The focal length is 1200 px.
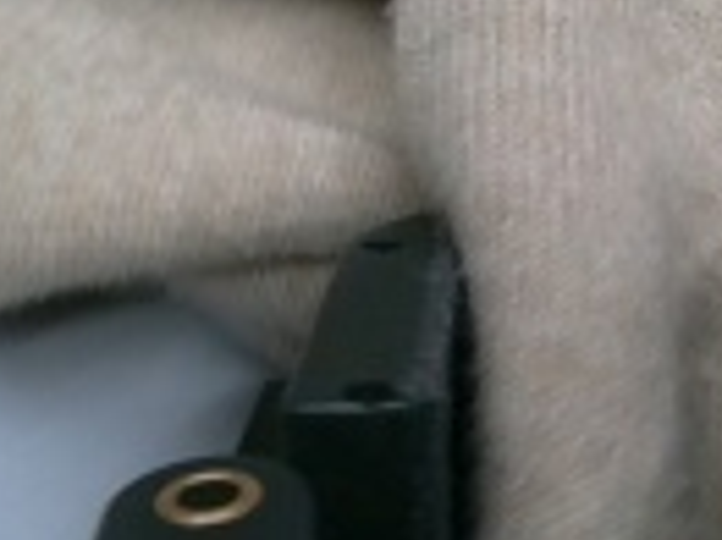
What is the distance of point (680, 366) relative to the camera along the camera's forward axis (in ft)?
0.333

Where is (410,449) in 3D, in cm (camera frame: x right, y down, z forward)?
(0.3, 1.2, 7.8)

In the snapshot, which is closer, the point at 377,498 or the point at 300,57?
the point at 377,498

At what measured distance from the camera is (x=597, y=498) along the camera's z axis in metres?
0.090

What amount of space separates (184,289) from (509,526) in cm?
3.7

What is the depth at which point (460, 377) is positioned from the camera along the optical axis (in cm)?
9.7

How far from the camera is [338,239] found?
0.109 meters

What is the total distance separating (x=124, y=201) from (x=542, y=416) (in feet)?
0.127

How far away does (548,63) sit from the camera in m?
0.107

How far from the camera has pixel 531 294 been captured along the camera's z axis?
98 millimetres

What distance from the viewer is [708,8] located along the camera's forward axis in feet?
0.409

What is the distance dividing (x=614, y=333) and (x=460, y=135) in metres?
0.022

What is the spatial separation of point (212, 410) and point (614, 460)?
0.037 m

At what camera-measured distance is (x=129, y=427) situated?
0.114 m

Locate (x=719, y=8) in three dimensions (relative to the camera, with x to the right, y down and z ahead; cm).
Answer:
(3.8, -2.8, 12.5)

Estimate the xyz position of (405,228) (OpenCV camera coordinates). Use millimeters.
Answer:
(4, -4, 108)

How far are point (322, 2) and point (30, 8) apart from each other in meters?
0.030

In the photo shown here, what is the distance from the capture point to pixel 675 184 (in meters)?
0.114
